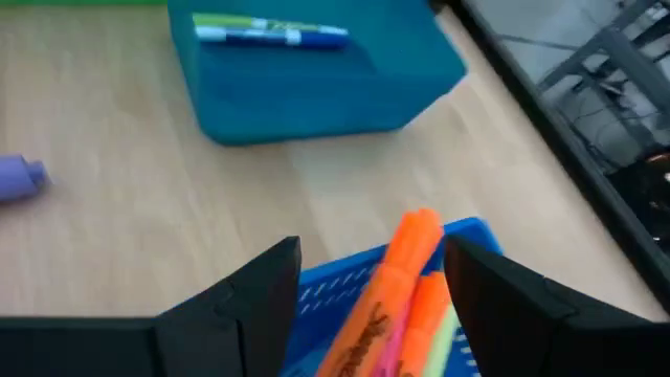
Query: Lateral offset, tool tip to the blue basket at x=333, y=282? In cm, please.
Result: Left: 1.2 centimetres.
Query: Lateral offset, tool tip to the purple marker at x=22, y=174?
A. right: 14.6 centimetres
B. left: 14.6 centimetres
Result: B. left: 14.6 centimetres
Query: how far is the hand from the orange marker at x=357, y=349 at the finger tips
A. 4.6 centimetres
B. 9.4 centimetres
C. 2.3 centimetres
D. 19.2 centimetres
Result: A. 4.6 centimetres
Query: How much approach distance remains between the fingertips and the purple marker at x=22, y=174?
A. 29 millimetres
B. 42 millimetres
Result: B. 42 millimetres
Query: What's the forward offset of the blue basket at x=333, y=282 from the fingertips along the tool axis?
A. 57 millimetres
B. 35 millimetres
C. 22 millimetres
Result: C. 22 millimetres
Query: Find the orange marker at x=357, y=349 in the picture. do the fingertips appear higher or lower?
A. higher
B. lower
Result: A. higher
